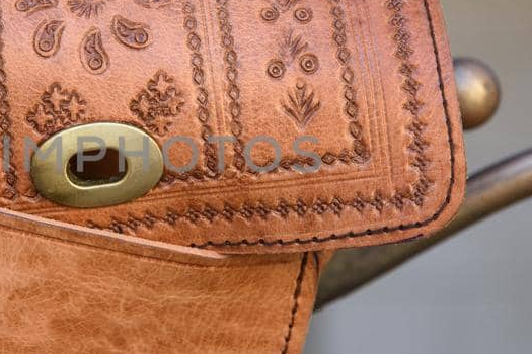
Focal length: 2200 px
What's the distance from my viewpoint to the oval metal clasp near <97, 165>? A rough figure will do. Reply in plain English.
Answer: Along the camera's viewing axis, the oval metal clasp near <97, 165> is 61 cm out.
What is the longest measurement of the oval metal clasp near <97, 165>? A rough figure will do. Reply in plain English.
Answer: At full length, the oval metal clasp near <97, 165> measures close to 4 cm.
